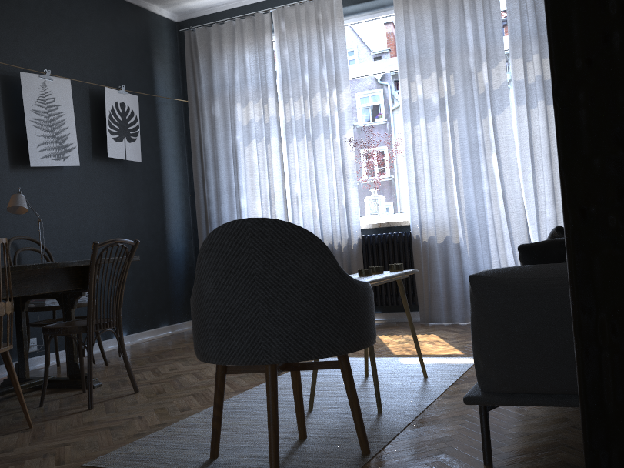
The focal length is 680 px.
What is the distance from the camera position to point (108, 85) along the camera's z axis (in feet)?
18.7

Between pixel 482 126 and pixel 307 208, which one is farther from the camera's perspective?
pixel 307 208

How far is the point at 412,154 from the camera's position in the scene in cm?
544

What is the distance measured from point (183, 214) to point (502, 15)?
11.0 feet

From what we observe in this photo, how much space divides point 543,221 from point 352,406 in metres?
3.20

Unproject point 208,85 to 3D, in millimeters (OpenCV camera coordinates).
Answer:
(-949, -1356, 6258)

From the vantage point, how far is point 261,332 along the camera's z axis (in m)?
2.12

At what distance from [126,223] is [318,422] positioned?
11.6 ft

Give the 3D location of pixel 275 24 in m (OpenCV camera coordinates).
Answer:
(-0.32, -1.83, 5.95)

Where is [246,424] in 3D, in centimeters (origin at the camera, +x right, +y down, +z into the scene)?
(-26, 77, 279)

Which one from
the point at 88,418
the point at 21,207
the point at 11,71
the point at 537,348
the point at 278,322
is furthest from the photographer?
the point at 11,71

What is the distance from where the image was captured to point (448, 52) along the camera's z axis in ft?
17.2

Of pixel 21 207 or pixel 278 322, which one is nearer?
pixel 278 322

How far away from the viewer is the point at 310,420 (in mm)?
2770

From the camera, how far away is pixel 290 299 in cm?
211

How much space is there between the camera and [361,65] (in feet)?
19.7

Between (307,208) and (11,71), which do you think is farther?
(307,208)

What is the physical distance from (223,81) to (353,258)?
2042 millimetres

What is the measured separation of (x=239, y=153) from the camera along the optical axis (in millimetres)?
6185

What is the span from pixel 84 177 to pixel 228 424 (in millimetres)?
3172

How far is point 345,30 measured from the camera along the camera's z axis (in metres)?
6.09

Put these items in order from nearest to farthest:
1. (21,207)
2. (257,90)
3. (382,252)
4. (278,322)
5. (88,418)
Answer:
1. (278,322)
2. (88,418)
3. (21,207)
4. (382,252)
5. (257,90)

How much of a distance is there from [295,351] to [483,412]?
0.60m
